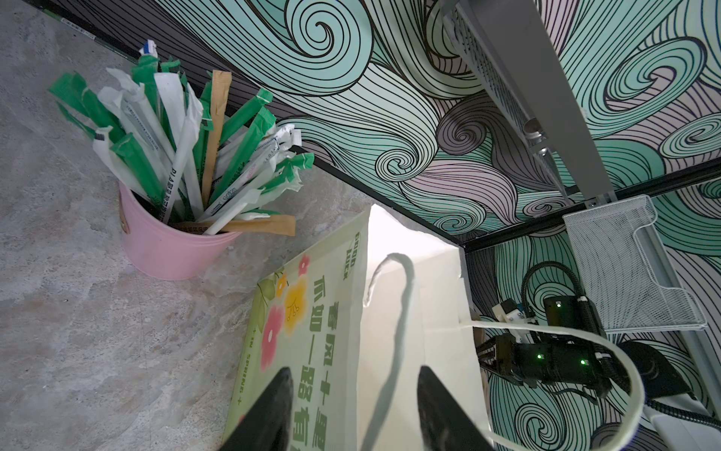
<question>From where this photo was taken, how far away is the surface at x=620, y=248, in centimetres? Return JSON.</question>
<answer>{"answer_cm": 56.8}</answer>
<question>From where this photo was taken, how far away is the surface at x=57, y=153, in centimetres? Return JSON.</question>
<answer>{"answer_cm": 28.1}</answer>
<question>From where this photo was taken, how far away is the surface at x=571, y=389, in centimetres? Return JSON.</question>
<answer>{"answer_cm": 61.8}</answer>
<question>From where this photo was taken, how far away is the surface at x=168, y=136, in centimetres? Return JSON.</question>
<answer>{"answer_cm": 19.9}</answer>
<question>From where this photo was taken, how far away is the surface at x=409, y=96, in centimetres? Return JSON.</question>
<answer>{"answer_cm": 45.5}</answer>
